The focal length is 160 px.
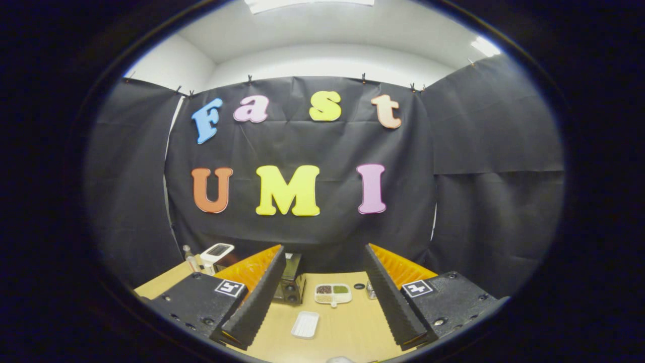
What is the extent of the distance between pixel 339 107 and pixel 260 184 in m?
0.689

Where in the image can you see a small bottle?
(189, 258)

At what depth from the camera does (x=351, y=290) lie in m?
0.581

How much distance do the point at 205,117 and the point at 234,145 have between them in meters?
0.416

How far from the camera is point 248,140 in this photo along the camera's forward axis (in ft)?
2.751

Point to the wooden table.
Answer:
(347, 327)

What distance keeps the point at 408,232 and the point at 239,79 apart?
1.684 metres

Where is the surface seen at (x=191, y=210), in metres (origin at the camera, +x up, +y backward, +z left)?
(-0.194, -0.756, 0.882)

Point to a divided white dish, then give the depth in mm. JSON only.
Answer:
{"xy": [333, 294], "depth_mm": 540}

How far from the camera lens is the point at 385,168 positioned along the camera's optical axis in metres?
0.847

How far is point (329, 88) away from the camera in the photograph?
34.00 inches

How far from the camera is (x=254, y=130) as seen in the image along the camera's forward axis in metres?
0.842

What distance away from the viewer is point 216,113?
80.6 centimetres

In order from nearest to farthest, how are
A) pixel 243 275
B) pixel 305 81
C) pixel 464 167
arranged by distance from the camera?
pixel 243 275
pixel 464 167
pixel 305 81

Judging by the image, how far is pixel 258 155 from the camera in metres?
0.845

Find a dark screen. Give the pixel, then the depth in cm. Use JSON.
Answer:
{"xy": [218, 252], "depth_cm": 60.4}

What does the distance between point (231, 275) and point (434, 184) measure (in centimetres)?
105.9

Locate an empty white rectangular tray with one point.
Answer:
[305,324]

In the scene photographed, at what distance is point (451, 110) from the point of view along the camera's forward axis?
615mm

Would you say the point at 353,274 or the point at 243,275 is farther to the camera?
the point at 353,274

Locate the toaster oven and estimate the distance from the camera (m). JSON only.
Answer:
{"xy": [289, 282], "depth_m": 0.439}

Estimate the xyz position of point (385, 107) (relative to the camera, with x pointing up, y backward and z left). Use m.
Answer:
(0.556, -0.860, -0.368)

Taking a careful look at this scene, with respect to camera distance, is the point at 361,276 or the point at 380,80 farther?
the point at 380,80
